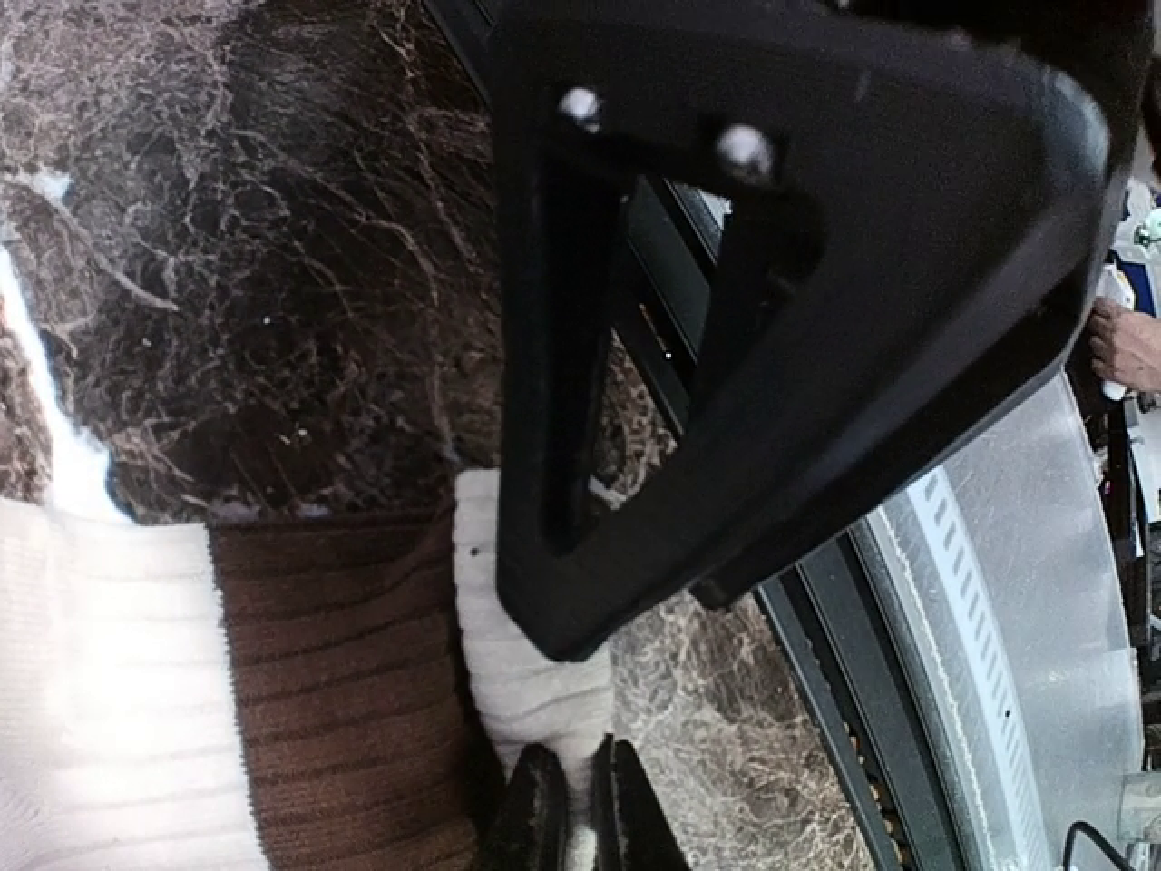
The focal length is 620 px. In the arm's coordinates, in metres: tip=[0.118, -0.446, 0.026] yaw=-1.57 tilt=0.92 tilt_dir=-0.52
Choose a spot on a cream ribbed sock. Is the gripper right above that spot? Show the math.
Cream ribbed sock: pixel (534, 699)
Spot straight below the gripper: (544, 759)
Offset right in the image ≈ -0.012 m
Offset up in the image ≈ 0.013 m
Image right, in the arm's axes = (cos(yaw), sin(yaw)) = (cos(-1.57), sin(-1.57)) = (0.001, -1.000)
Image up, in the arm's axes = (-sin(yaw), cos(yaw)) = (1.000, 0.001)
Move = offset right * image right + offset up * image up = -0.012 * (0.001, -1.000) + 0.013 * (1.000, 0.001) = (0.013, 0.012) m
Target = tip + move = (0.118, -0.446) + (0.013, 0.012) = (0.131, -0.434) m
Length of the move = sqrt(0.013^2 + 0.012^2) = 0.018 m
Lined up (within 0.02 m)? 0.018 < 0.02, so yes
